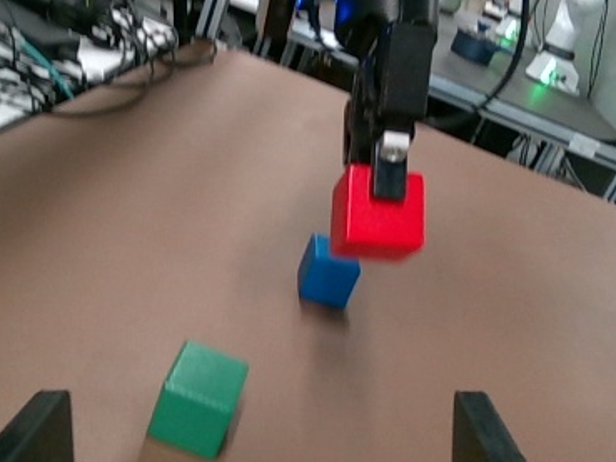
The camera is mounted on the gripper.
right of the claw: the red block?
yes
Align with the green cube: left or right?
left
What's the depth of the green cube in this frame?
roughly 41.3 centimeters
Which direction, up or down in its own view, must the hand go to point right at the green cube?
down
